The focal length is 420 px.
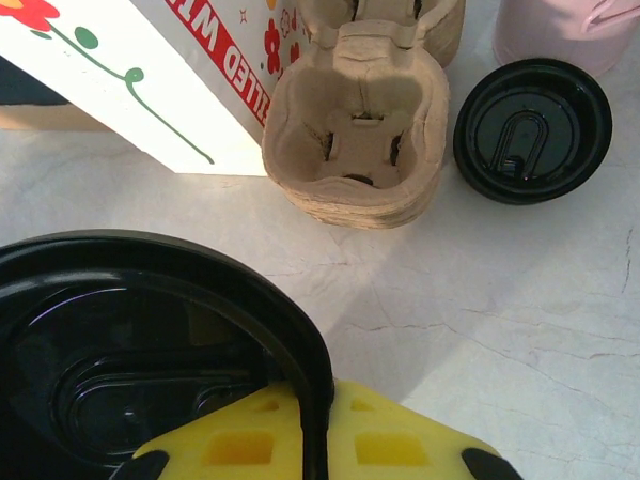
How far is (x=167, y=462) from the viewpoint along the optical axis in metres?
0.059

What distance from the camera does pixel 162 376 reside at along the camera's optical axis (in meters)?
0.104

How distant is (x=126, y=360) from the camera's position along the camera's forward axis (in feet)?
0.333

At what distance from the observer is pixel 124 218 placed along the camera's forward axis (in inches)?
15.19

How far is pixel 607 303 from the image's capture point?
0.901 ft

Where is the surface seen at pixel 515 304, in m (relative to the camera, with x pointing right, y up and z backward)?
(0.133, -0.044, -0.288)

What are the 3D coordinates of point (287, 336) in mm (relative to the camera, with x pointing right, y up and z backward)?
(-6, -18, -78)

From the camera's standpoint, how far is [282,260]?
337 mm

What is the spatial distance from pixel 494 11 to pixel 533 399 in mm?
296

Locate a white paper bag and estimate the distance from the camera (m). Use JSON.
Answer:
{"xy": [130, 75], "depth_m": 0.225}

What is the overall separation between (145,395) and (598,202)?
1.004 ft

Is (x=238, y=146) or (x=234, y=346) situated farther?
(x=238, y=146)

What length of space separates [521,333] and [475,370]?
3.9cm

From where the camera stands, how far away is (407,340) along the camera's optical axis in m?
0.299

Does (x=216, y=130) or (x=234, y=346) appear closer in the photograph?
(x=234, y=346)

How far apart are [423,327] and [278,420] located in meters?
0.242

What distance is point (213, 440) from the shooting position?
2.69 inches

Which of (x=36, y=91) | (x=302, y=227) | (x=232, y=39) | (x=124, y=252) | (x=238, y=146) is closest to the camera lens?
(x=124, y=252)
